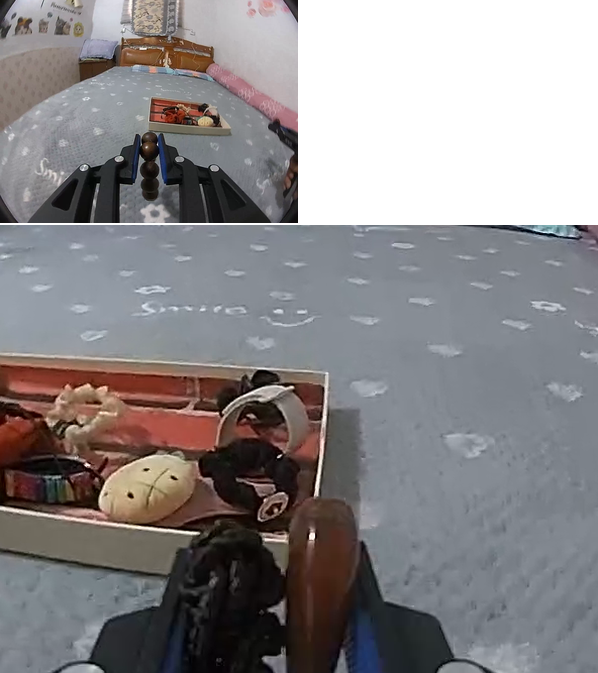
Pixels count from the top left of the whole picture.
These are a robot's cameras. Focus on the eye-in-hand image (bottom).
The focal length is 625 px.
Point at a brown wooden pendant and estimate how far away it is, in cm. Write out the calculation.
Position in the image: (321, 597)
Endpoints: (287, 605), (352, 609)
Size in pixels = √((352 − 287)² + (609 − 605)²) = 65 px
Actual size ≈ 1.1 cm
Depth = focal length × actual size / size in pixels = 625 × 1.1 / 65 = 10.6 cm
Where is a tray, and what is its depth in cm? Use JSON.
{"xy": [23, 531], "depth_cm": 34.7}
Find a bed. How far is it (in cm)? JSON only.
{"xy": [467, 384], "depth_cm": 59.0}
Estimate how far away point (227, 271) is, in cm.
102.1
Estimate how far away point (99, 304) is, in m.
0.866
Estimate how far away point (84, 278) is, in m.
1.007
